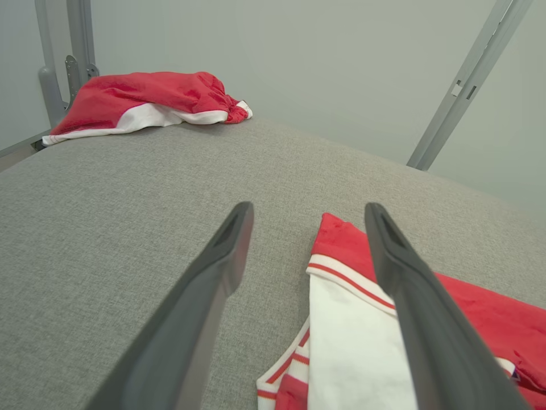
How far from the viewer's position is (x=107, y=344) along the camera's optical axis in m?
0.18

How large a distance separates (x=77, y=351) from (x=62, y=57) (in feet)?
2.61

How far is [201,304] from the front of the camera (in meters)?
0.07

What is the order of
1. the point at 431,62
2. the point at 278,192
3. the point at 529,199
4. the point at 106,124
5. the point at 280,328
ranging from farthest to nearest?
the point at 529,199 > the point at 431,62 > the point at 106,124 > the point at 278,192 > the point at 280,328

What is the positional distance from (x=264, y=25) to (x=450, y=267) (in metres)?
0.62

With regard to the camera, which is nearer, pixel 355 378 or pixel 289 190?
pixel 355 378

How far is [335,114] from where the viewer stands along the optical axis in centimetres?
70.3

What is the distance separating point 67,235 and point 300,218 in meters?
0.20

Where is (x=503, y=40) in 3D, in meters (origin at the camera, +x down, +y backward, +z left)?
(-0.362, -0.536, -0.505)

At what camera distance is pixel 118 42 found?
2.328 ft

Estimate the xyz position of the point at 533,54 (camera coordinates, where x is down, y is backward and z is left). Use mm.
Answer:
(-337, -534, -580)

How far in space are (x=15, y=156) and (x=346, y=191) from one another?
0.76m

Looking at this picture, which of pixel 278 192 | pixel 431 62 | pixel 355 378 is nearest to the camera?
pixel 355 378

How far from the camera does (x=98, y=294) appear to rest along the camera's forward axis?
0.20m

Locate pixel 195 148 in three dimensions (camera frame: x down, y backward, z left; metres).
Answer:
(-0.068, -0.343, 0.093)

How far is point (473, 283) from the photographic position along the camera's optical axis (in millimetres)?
274

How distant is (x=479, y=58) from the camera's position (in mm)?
565

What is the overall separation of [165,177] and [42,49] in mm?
609

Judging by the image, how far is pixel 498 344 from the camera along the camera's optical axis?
0.21 metres

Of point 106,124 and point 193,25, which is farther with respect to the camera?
point 193,25

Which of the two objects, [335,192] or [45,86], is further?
[45,86]

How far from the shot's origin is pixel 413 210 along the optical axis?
1.153ft

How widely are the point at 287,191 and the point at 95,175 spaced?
19.0 cm
